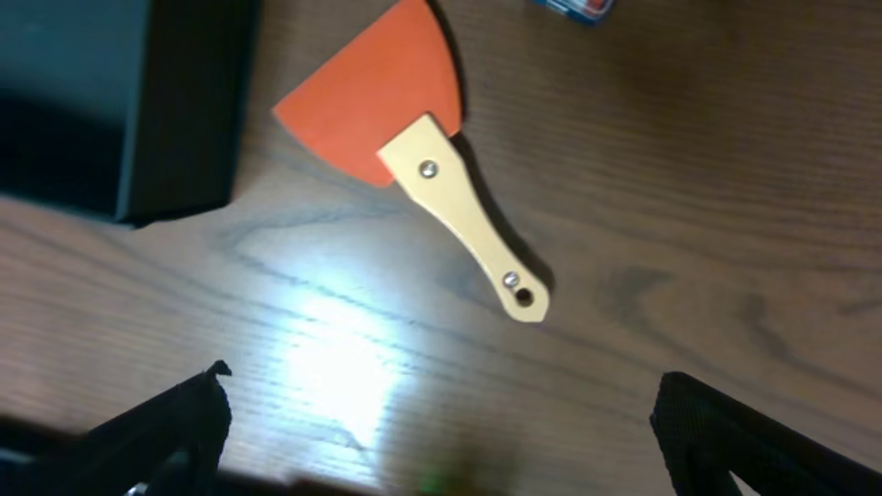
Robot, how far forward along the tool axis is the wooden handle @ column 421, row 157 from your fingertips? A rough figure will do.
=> 16 centimeters
